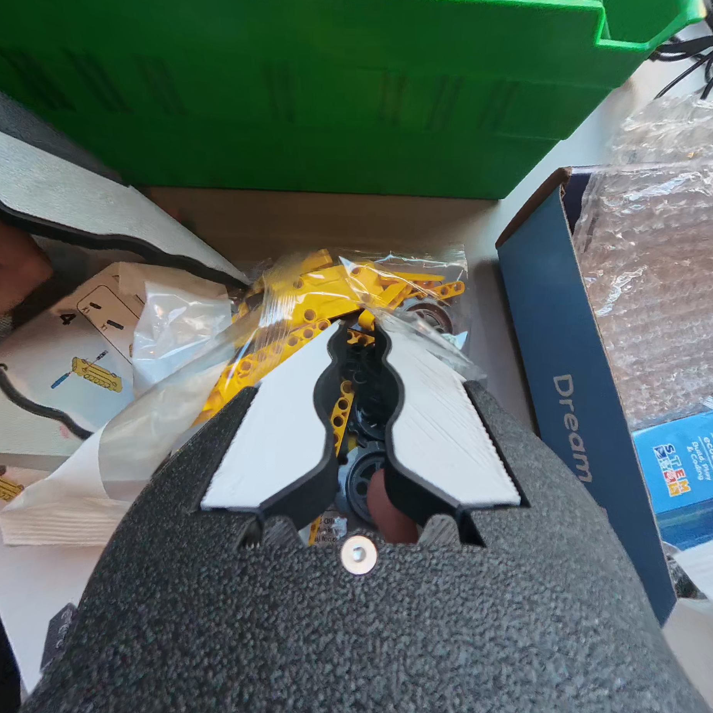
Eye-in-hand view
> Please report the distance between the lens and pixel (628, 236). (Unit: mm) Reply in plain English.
The z-distance from the camera to pixel (628, 236) is 137 mm.
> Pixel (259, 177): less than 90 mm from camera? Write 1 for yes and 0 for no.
0
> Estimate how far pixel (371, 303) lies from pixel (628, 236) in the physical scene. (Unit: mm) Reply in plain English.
The real-world distance between pixel (628, 236) and pixel (371, 303) is approximately 118 mm.
